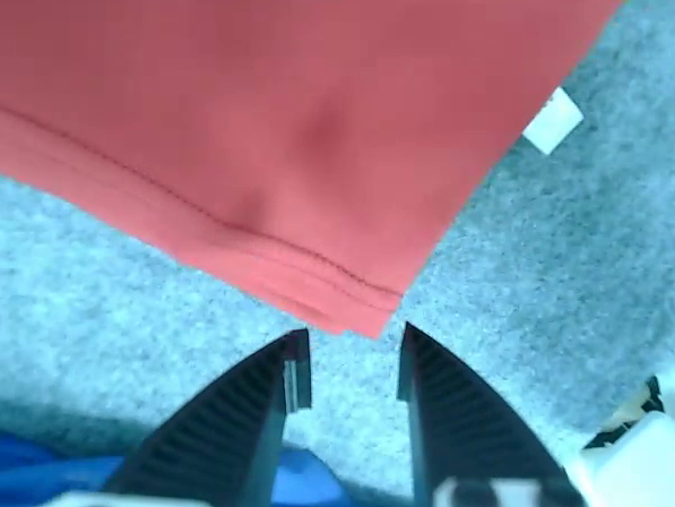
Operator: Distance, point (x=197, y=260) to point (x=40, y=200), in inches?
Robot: Around 1.8 in, point to point.
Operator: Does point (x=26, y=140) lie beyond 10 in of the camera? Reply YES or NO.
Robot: NO.
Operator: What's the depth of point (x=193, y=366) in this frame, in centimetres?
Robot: Close to 17.6 cm.
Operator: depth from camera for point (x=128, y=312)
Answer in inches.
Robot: 6.4 in, roughly.
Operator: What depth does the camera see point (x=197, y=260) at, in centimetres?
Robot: Depth: 15.8 cm.
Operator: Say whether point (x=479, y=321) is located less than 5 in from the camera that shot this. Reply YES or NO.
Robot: NO.
